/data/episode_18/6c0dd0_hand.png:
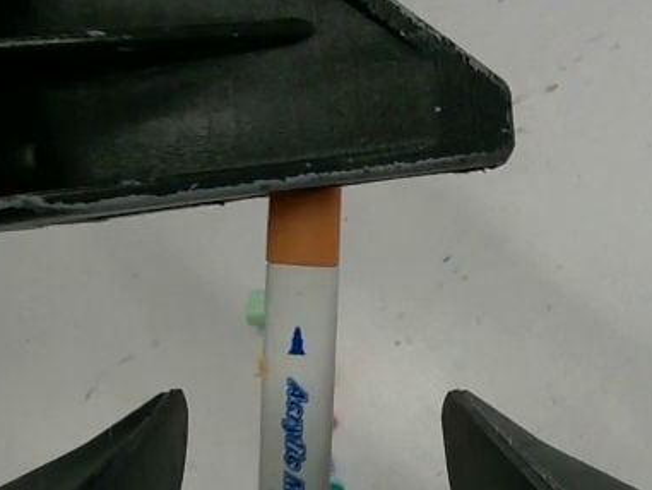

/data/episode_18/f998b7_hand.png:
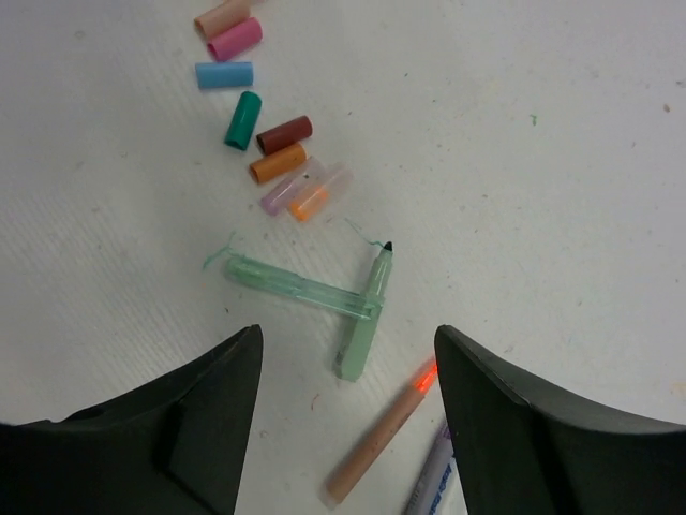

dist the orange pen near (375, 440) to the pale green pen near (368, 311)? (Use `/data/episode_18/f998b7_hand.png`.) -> 7.3cm
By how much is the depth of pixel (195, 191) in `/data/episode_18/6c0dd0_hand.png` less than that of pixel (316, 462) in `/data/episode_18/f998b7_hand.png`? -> 13.4cm
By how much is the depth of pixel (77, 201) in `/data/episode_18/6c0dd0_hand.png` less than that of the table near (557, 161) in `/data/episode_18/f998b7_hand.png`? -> 19.6cm
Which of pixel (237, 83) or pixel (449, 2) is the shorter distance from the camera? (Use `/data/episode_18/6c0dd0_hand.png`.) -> Pixel (237, 83)
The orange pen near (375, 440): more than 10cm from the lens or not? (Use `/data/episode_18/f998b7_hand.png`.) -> Yep
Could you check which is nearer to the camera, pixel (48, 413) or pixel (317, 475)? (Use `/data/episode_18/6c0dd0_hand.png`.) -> Pixel (317, 475)
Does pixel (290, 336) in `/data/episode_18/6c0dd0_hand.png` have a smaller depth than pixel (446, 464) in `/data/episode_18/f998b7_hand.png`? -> Yep
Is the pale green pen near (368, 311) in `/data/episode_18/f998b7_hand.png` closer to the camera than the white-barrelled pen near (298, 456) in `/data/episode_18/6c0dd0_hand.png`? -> Nope
